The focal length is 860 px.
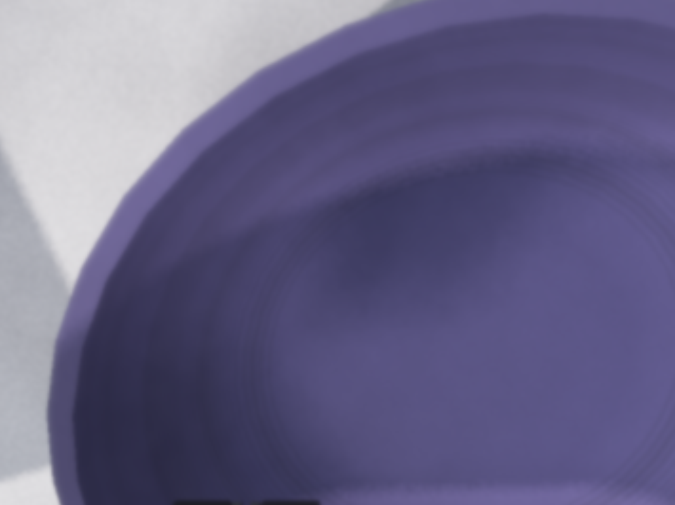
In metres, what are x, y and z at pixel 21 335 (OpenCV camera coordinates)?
(-0.046, 0.012, 0.125)

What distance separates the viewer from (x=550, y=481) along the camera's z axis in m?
0.13

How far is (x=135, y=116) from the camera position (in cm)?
11.4

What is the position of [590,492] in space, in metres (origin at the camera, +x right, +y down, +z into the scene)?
(0.040, 0.038, 0.135)

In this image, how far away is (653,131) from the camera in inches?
4.19

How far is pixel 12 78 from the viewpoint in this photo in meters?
0.11

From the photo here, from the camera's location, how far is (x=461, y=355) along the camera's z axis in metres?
0.12

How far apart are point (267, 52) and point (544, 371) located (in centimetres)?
6.1

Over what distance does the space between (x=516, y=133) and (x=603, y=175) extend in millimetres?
14

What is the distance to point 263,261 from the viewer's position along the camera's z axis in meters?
0.12

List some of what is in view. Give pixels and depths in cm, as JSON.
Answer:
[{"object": "bowl", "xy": [521, 321], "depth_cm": 12.4}]

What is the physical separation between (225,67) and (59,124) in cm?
2.3

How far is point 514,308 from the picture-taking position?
4.83 inches

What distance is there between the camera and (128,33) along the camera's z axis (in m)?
0.11
